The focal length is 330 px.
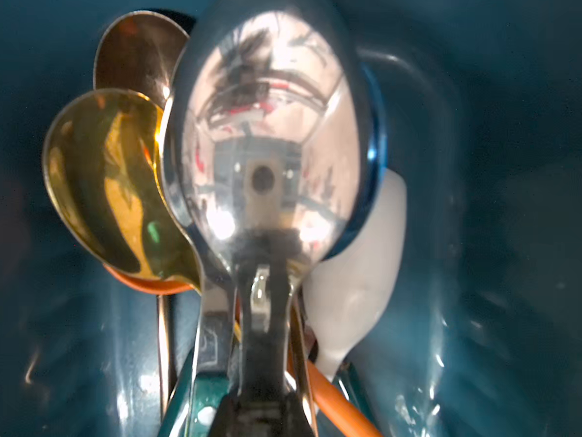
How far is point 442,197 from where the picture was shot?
0.14m

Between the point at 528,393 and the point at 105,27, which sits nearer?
the point at 105,27

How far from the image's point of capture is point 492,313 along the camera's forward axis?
12.3cm

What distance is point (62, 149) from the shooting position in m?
0.07

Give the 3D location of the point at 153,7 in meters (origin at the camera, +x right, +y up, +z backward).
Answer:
(-0.039, 0.055, -0.089)

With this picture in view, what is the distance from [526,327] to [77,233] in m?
0.13

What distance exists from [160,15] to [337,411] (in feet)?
0.39

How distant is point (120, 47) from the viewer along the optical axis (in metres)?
0.09

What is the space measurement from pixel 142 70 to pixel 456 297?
134mm

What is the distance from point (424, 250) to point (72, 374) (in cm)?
13.7

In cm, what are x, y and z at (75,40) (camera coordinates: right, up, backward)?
(-5.6, 4.3, -8.0)

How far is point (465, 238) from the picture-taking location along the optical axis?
0.436ft

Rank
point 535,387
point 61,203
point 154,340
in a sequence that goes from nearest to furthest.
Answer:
point 61,203, point 535,387, point 154,340

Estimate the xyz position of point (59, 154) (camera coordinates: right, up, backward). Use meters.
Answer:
(-0.055, 0.014, -0.072)

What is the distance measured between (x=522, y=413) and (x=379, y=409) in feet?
0.16

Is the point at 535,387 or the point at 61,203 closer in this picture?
the point at 61,203

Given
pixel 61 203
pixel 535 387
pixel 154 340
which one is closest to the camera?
pixel 61 203

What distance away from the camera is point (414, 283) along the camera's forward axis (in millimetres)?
138

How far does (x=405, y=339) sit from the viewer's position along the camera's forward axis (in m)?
0.14

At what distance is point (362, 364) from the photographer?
139mm

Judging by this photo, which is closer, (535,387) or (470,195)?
(535,387)

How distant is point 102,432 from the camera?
0.397 ft

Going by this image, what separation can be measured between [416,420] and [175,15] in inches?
6.52
